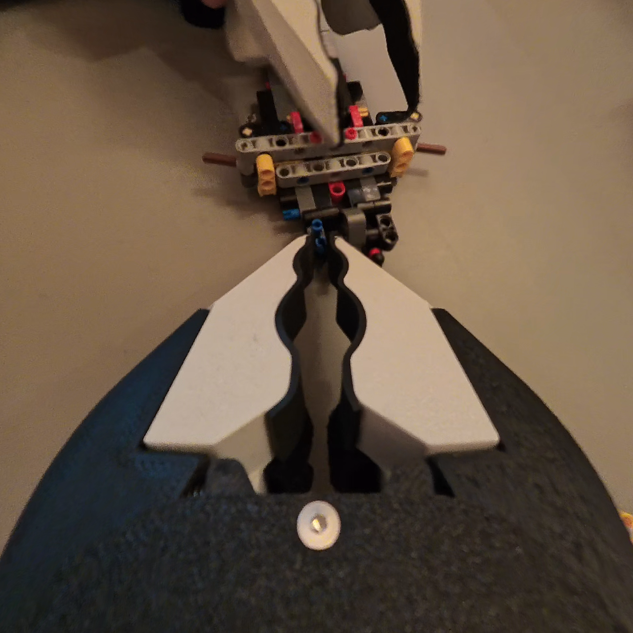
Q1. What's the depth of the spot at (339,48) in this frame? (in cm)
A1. I'd estimate 19.8 cm.

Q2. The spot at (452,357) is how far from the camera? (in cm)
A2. It's roughly 8.2 cm from the lens.

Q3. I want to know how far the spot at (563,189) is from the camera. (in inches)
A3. It's roughly 7.3 in from the lens.

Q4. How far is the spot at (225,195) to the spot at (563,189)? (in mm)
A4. approx 181 mm

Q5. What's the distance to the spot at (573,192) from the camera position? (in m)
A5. Roughly 0.185 m.

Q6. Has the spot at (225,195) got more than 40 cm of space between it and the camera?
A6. No

